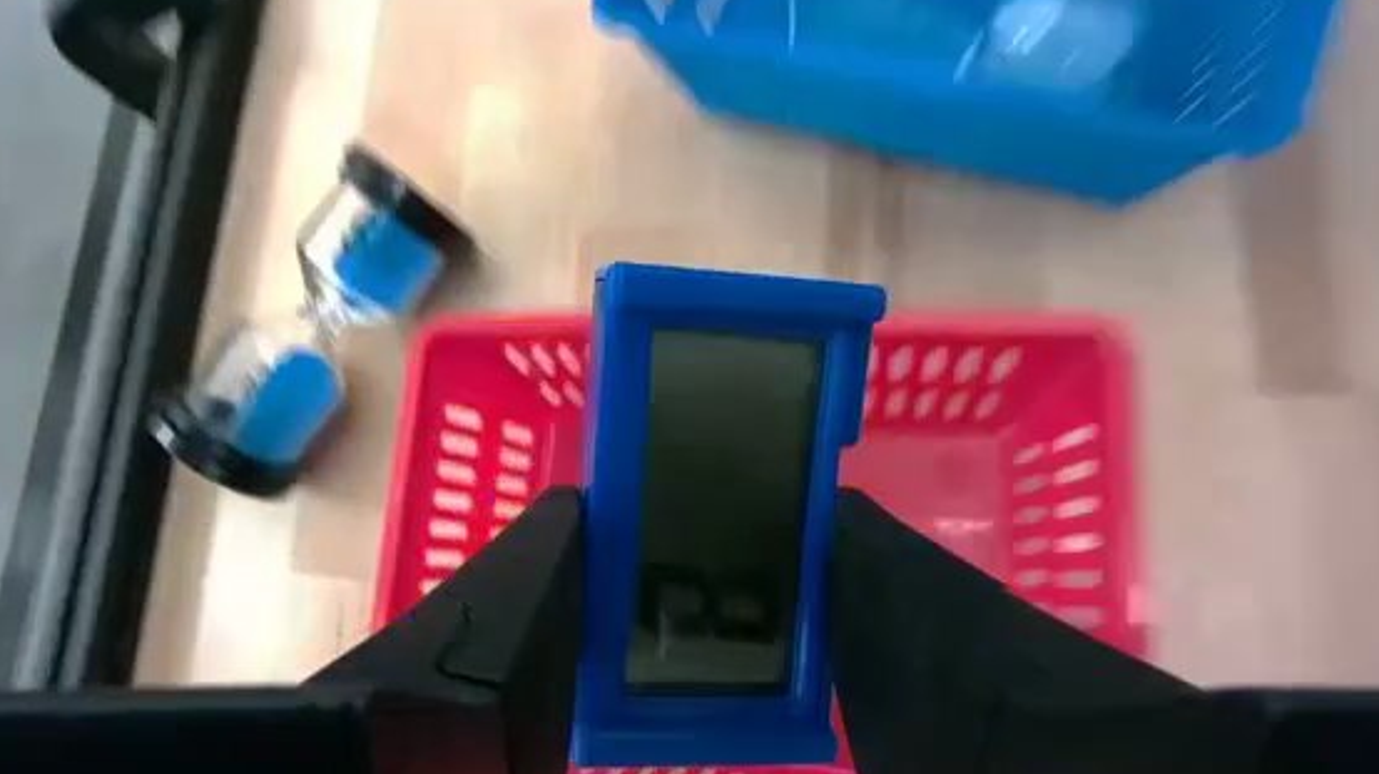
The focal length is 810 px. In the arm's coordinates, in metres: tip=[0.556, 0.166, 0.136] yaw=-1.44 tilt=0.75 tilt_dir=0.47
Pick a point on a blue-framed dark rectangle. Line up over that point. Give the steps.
Blue-framed dark rectangle: pixel (725, 516)
Spot straight below the gripper: (696, 521)
Gap right in the picture ≈ 0.005 m
Gap up in the picture ≈ 0.000 m
Picture right, in the arm's axes = (cos(yaw), sin(yaw)) = (cos(-1.44), sin(-1.44)) = (0.130, -0.991)
Picture up, in the arm's axes = (-sin(yaw), cos(yaw)) = (0.991, 0.130)
Move = gap right × picture right + gap up × picture up = 0.005 × (0.130, -0.991) + 0.000 × (0.991, 0.130) = (0.001, -0.005) m
Goal = tip + move = (0.556, 0.166) + (0.001, -0.005) = (0.557, 0.161) m
Distance to move = √(0.001² + (-0.005)²) = 0.005 m
Lined up before moving (within 0.02 m)? 0.005 < 0.02, so yes
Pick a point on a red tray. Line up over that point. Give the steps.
Red tray: pixel (989, 424)
Spot straight below the gripper: (696, 521)
Gap right in the picture ≈ 0.061 m
Gap up in the picture ≈ 0.057 m
Picture right, in the arm's axes = (cos(yaw), sin(yaw)) = (cos(-1.44), sin(-1.44)) = (0.130, -0.991)
Picture up, in the arm's axes = (-sin(yaw), cos(yaw)) = (0.991, 0.130)
Move = gap right × picture right + gap up × picture up = 0.061 × (0.130, -0.991) + 0.057 × (0.991, 0.130) = (0.064, -0.053) m
Goal = tip + move = (0.556, 0.166) + (0.064, -0.053) = (0.620, 0.113) m
Distance to move = √(0.064² + (-0.053)²) = 0.083 m
Lined up before moving (within 0.02 m)? 0.083 ≥ 0.02, so no
